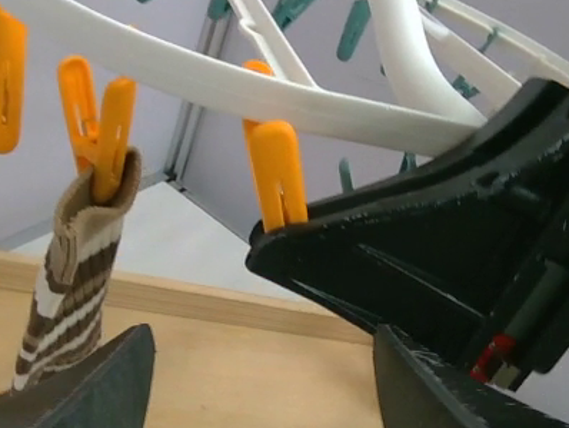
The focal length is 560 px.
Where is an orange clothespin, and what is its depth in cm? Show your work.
Location: (272, 142)
Endpoints: (268, 122), (288, 223)
Span in the image = √((288 - 268)² + (223 - 122)²) = 103 px
Actual span ≈ 3.4 cm
Distance from the camera = focal length · actual span / span in the image = 560 · 3.4 / 103 = 18.5 cm
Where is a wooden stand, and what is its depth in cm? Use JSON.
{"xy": [262, 401], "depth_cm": 66.4}
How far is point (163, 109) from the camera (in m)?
0.865
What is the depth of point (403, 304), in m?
0.193
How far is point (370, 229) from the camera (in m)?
0.185
